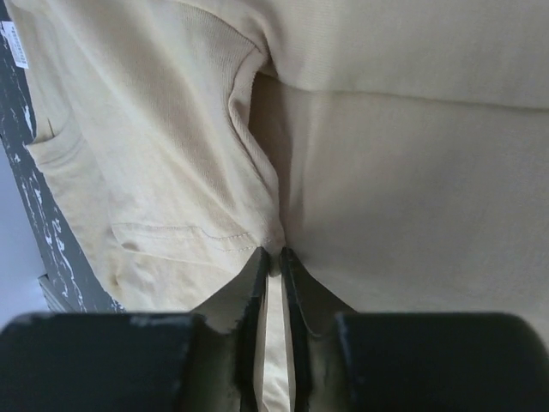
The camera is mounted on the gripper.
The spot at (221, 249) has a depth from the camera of 7 inches.
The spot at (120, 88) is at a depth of 7 inches.
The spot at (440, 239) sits 4 inches from the camera.
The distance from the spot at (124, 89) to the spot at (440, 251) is 6 inches.
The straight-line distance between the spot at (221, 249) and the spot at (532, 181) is 5 inches.
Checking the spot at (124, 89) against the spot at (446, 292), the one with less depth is the spot at (446, 292).
